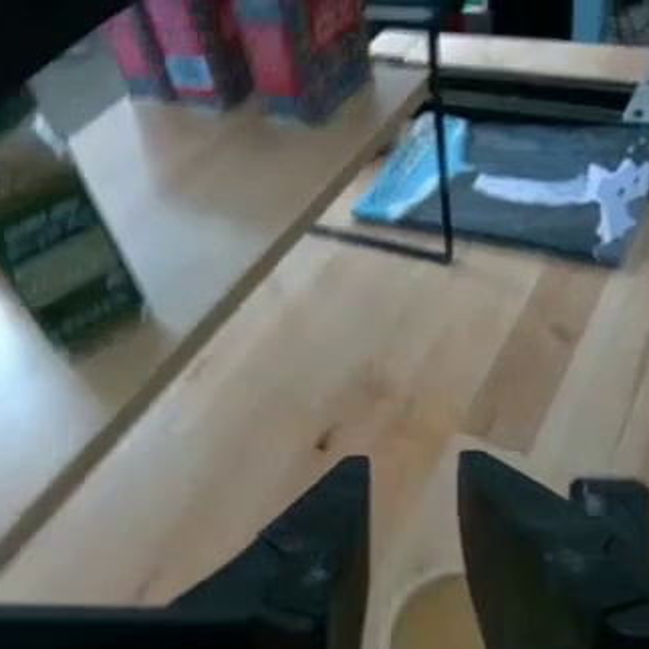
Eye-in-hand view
Distance between end-effector fingertips and the tan-lidded jar at <434, 645>?
A. 121 mm
B. 69 mm
Answer: A
